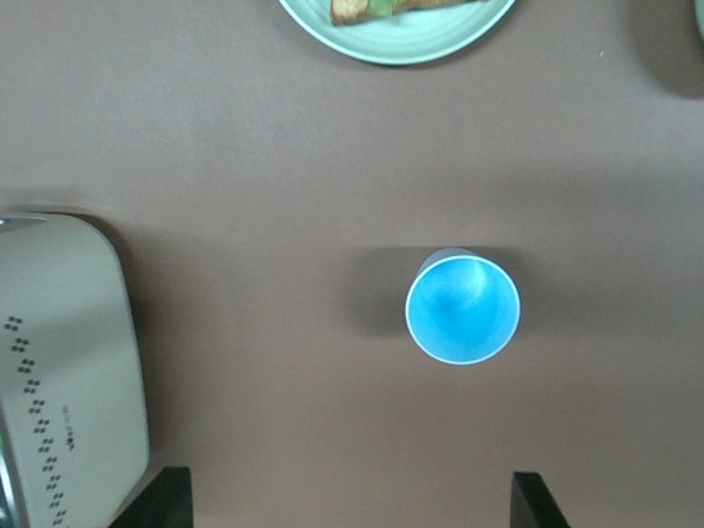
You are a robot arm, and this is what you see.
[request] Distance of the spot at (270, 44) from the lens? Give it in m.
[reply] Roughly 0.415 metres.
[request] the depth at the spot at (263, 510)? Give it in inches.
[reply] Roughly 20.0 inches.
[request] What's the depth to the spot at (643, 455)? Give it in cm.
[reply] Roughly 46.1 centimetres.
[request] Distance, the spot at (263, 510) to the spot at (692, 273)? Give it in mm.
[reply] Roughly 434 millimetres.
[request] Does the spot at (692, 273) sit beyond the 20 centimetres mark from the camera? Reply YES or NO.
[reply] YES.
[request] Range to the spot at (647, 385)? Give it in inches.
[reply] Roughly 17.6 inches.
